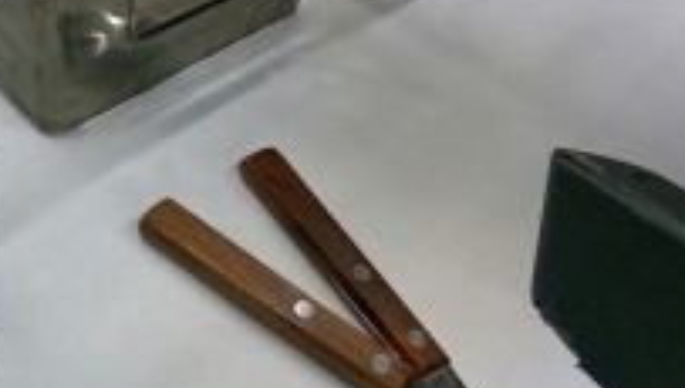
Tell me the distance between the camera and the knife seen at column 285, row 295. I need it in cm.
23.2 centimeters

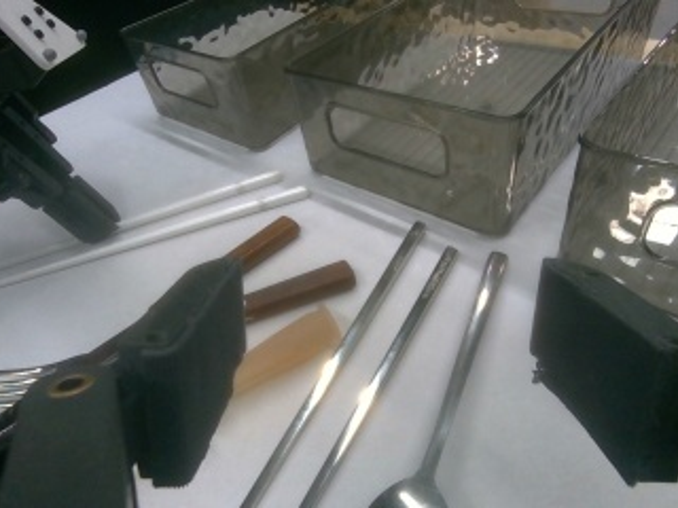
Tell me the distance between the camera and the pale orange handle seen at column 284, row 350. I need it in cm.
21.9 centimeters

